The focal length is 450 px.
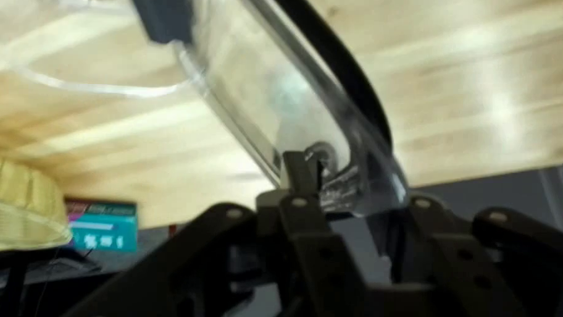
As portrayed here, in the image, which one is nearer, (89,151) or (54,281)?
(89,151)

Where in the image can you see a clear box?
(73, 39)

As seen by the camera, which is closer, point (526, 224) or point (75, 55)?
point (526, 224)

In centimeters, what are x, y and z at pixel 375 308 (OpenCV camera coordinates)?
(1.7, 2.7, 8.5)

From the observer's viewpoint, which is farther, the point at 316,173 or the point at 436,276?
the point at 316,173

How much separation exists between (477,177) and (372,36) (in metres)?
0.323

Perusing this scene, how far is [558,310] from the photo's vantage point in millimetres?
110

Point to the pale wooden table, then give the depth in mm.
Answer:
(489, 14), 335 mm

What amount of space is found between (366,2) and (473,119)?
20.9cm

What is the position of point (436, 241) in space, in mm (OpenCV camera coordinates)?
(35, 19, 105)

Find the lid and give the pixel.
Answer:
(261, 83)

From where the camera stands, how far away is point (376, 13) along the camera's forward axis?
1.078 ft

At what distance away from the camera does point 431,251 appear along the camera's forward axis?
0.105 meters

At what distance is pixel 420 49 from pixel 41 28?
294 millimetres

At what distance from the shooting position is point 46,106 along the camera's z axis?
41.6 cm

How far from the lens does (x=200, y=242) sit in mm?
107

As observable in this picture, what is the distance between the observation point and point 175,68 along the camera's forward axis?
1.228ft

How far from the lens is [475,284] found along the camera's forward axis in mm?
92

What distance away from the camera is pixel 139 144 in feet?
1.590

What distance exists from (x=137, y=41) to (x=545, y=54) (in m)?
0.328
